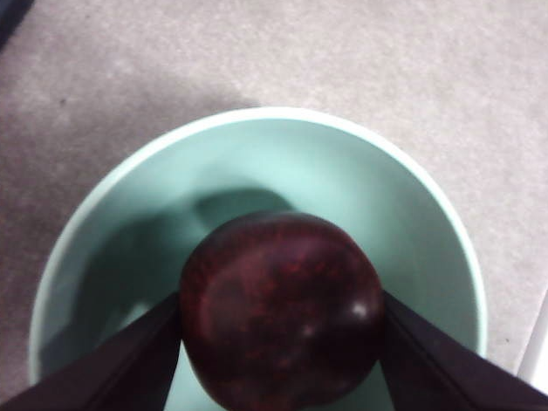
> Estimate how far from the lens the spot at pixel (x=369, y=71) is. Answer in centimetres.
Approximately 17.9 cm
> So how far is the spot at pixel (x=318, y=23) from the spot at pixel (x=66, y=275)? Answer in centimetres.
Approximately 14.3 cm
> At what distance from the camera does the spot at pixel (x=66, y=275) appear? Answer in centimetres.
Approximately 9.6 cm
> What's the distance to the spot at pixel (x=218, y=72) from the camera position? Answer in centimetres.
Approximately 16.4 cm
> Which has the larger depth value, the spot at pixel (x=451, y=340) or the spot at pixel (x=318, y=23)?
The spot at pixel (x=318, y=23)
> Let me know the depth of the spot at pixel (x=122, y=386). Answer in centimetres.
Approximately 8.3 cm
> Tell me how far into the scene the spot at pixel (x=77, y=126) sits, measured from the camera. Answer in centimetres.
Approximately 15.2 cm
